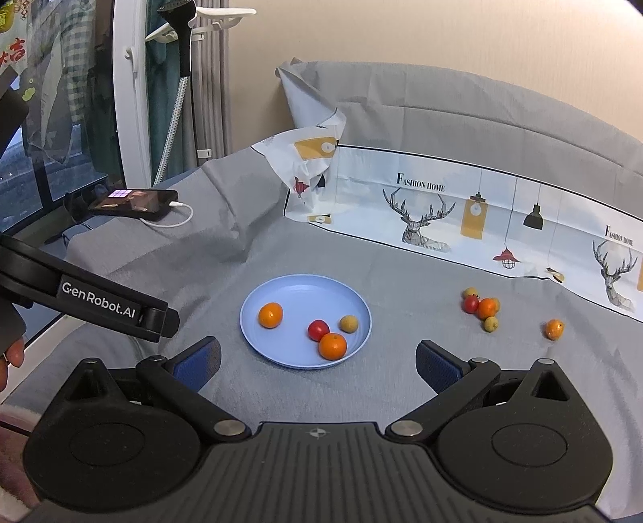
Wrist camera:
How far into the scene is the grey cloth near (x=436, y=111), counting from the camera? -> 24.8 inches
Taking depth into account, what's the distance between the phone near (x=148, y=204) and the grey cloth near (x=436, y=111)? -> 26.2 inches
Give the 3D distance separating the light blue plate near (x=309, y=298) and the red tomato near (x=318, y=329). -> 3.4 inches
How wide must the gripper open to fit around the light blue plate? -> 7.6 inches
